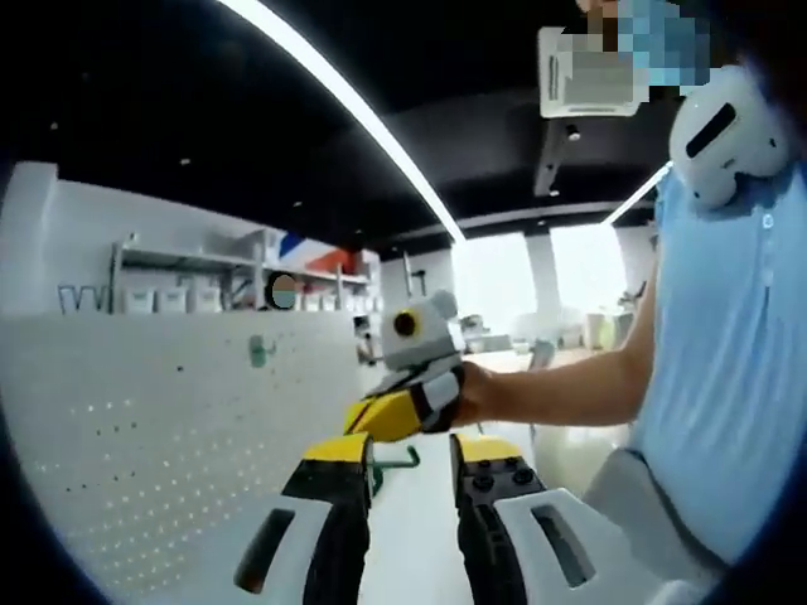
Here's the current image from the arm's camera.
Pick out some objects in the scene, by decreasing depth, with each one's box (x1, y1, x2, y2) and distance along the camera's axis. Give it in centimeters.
white storage bin: [353, 295, 367, 314]; 453.8 cm
white storage bin: [322, 294, 337, 311]; 366.4 cm
white storage bin: [304, 294, 320, 311]; 330.0 cm
white storage bin: [188, 286, 222, 313]; 179.3 cm
green hook: [248, 335, 277, 368]; 33.9 cm

